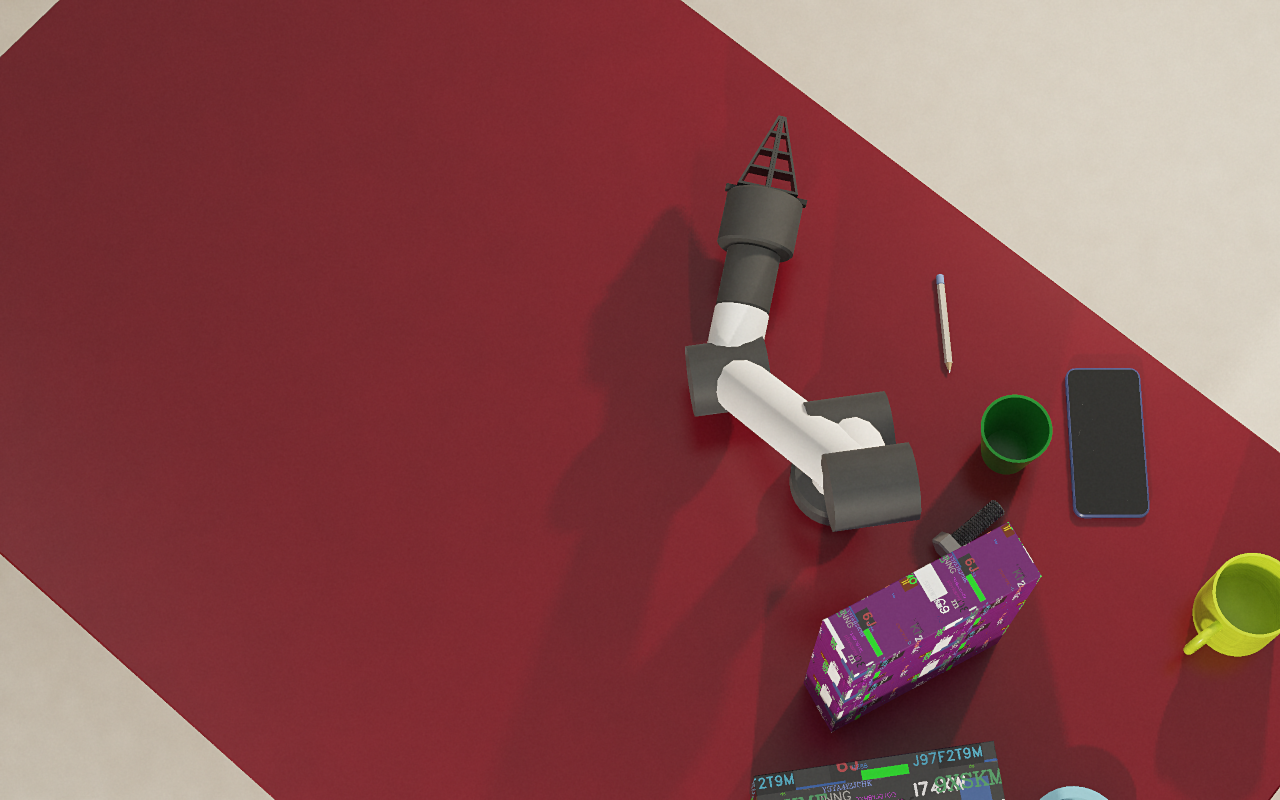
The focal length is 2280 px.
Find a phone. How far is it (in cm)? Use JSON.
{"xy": [1106, 443], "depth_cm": 235.6}
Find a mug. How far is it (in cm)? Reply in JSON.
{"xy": [1238, 606], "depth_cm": 230.5}
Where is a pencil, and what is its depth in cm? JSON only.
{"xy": [944, 321], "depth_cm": 240.1}
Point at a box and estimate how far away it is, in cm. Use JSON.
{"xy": [919, 626], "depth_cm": 201.7}
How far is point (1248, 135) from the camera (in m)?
3.29
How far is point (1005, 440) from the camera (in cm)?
236.2
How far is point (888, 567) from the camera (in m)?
2.33
